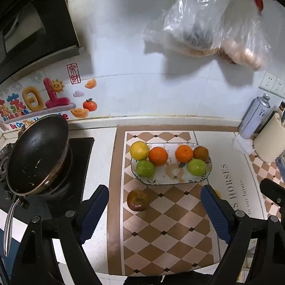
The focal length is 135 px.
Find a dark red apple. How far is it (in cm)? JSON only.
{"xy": [138, 200], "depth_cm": 33.0}
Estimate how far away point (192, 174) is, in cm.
42.9
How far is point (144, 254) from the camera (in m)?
0.286
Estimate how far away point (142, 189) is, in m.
0.404
